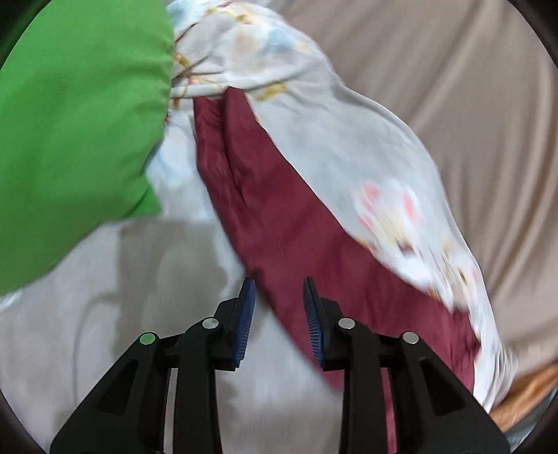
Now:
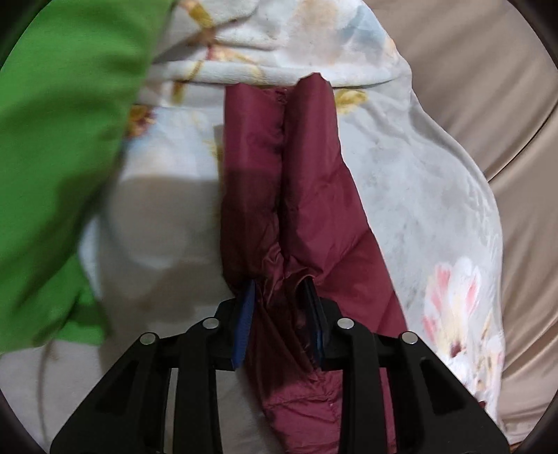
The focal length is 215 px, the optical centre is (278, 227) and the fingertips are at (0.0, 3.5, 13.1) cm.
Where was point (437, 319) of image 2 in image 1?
[373, 220]
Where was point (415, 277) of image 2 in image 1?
[341, 190]
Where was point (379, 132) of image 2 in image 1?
[300, 106]
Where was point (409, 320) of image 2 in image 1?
[344, 220]
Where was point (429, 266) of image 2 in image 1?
[353, 183]
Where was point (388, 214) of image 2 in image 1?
[309, 152]
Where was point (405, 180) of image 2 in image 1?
[321, 131]
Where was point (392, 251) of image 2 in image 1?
[316, 174]
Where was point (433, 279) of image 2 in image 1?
[360, 191]
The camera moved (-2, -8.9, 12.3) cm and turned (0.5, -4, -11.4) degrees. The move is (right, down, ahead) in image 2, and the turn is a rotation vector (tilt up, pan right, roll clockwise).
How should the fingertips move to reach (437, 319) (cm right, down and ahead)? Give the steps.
Same point in image 1: (373, 220)
Lens distortion: too large to triangulate
Estimated depth ~ 19.6 cm
Right of the camera ~ 20.0 cm
Down from the camera ~ 11.6 cm
Offset = (right, down, depth) - fingertips = (20.0, 11.6, 19.6) - (0.0, 3.5, 13.1) = (20.0, 8.1, 6.5) cm
Is that point where the fingertips would close? no
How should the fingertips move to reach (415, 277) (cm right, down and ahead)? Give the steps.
Same point in image 1: (341, 190)
Lens distortion: too large to triangulate
Estimated depth ~ 19.7 cm
Right of the camera ~ 15.1 cm
Down from the camera ~ 5.5 cm
Offset = (right, down, depth) - fingertips = (15.1, 5.5, 19.7) - (0.0, 3.5, 13.1) = (15.1, 2.0, 6.6) cm
Is that point where the fingertips would close? no
